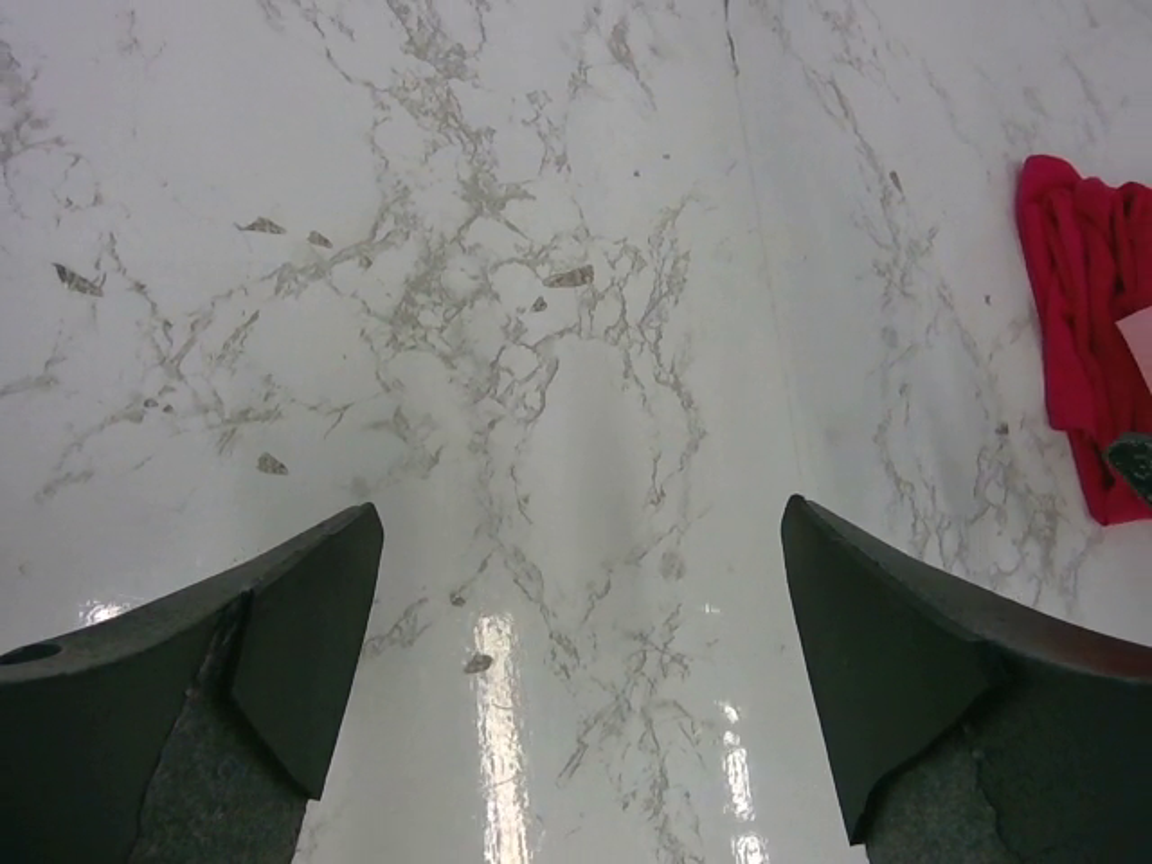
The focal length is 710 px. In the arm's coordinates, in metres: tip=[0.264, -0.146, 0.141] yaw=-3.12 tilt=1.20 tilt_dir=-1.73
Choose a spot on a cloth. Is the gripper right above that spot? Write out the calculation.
Cloth: at (1086, 229)
Spot straight below the gripper: (437, 574)
Offset right in the picture ≈ 0.379 m
Offset up in the picture ≈ 0.218 m
Picture right, in the arm's axes = (cos(yaw), sin(yaw)) = (cos(-3.12), sin(-3.12)) = (-1.000, -0.022)
Picture up, in the arm's axes = (-sin(yaw), cos(yaw)) = (0.022, -1.000)
Move = offset right × picture right + offset up × picture up = 0.379 × (-1.000, -0.022) + 0.218 × (0.022, -1.000) = (-0.374, -0.226) m
Goal = tip + move = (0.264, -0.146) + (-0.374, -0.226) = (-0.110, -0.372) m
Length of the move = √((-0.374)² + (-0.226)²) = 0.437 m
Lined up (within 0.02 m)? 0.437 ≥ 0.02, so no
